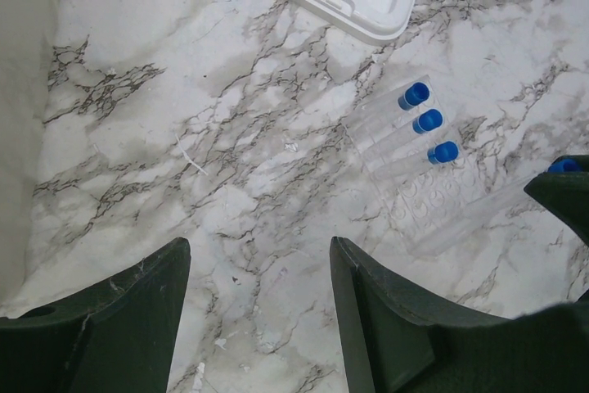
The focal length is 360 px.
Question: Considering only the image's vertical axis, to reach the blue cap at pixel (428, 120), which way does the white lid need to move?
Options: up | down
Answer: down

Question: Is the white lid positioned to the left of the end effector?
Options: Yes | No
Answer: No

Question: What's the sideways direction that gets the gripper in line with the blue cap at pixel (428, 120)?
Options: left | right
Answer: right

